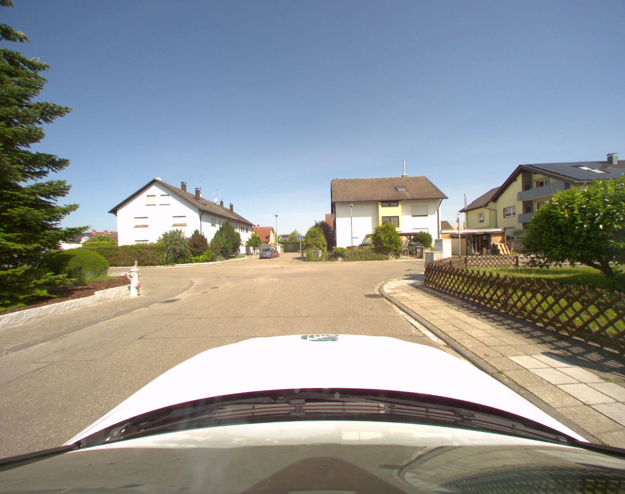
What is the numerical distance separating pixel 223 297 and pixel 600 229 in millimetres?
9665

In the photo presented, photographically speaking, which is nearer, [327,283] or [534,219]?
[534,219]

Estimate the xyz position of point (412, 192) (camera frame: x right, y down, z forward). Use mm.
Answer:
(11821, -6436, 28894)

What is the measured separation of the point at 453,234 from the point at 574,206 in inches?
967

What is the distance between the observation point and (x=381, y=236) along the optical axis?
21341 mm

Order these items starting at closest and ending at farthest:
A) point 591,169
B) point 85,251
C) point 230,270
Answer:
1. point 85,251
2. point 230,270
3. point 591,169

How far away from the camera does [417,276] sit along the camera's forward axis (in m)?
10.4

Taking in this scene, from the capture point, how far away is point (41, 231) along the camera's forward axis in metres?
6.03

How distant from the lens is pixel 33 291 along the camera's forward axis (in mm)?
5976

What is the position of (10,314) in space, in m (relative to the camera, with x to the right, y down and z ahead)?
(-6.47, 1.43, 4.93)

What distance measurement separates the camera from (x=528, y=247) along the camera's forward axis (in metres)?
6.67

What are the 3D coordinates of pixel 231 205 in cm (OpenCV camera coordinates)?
(-1714, -802, 4714)

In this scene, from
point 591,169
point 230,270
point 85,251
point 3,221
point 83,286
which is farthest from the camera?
point 591,169

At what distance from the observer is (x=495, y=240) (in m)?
23.5

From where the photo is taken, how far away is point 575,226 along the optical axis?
533 centimetres

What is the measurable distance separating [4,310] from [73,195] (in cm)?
295

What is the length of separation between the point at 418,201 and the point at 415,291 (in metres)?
24.3

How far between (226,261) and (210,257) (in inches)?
127

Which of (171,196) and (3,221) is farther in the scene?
(171,196)

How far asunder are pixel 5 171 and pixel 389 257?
21608mm

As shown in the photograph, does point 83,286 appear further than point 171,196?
No

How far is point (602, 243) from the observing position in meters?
5.20

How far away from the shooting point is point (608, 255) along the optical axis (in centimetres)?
628
